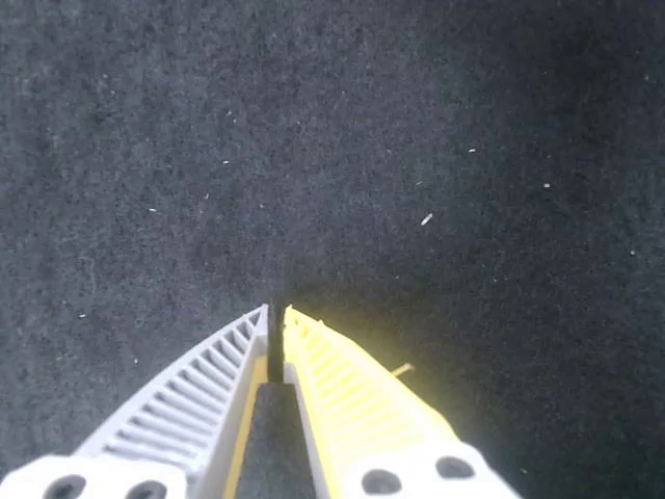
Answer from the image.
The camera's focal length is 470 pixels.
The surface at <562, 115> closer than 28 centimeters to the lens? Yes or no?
yes
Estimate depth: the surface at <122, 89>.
Close to 13.8 centimeters.
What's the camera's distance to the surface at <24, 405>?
Roughly 13.7 centimeters from the viewpoint.
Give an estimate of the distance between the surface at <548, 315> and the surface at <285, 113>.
Around 9.3 centimeters, point to point.
